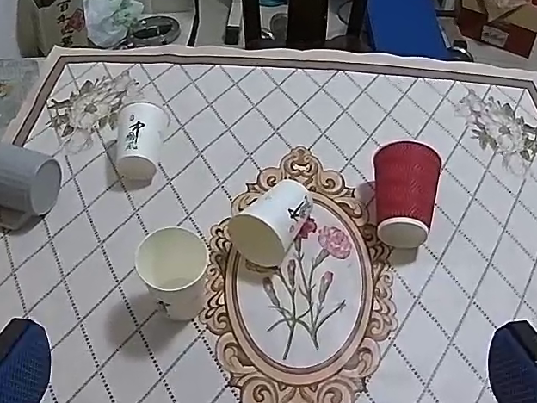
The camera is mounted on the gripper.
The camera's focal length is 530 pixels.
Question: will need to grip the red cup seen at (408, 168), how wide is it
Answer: 7.2 centimeters

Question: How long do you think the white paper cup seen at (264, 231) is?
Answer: 10.3 centimeters

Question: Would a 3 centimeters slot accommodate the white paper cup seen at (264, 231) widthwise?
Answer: no

